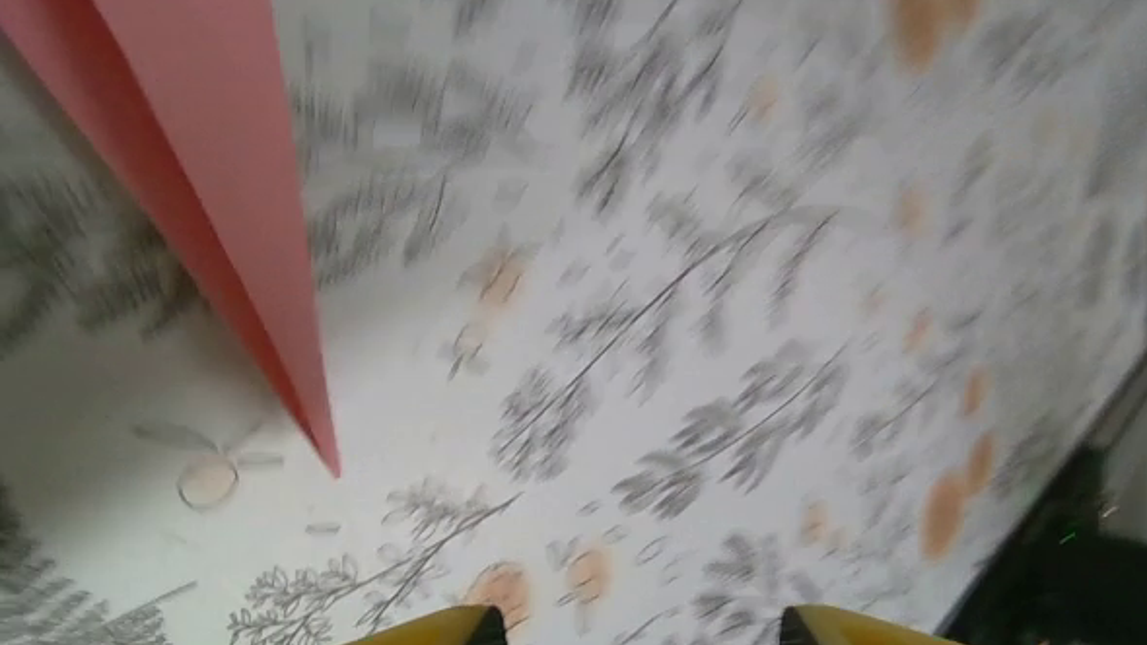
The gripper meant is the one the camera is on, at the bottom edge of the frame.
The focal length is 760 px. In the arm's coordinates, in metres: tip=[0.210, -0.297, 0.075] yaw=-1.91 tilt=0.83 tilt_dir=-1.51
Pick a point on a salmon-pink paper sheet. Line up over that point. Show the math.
Salmon-pink paper sheet: at (137, 10)
Where the gripper would land: (383, 509)
Gap right in the picture ≈ -0.032 m
Gap up in the picture ≈ 0.082 m
Picture right, in the arm's axes = (cos(yaw), sin(yaw)) = (cos(-1.91), sin(-1.91)) = (-0.333, -0.943)
Picture up, in the arm's axes = (-sin(yaw), cos(yaw)) = (0.943, -0.333)
Move = gap right × picture right + gap up × picture up = -0.032 × (-0.333, -0.943) + 0.082 × (0.943, -0.333) = (0.088, 0.003) m
Target = tip + move = (0.210, -0.297) + (0.088, 0.003) = (0.298, -0.294) m
Length of the move = √(0.088² + 0.003²) = 0.088 m
Lined up to begin with (within 0.02 m)? 0.088 ≥ 0.02, so no
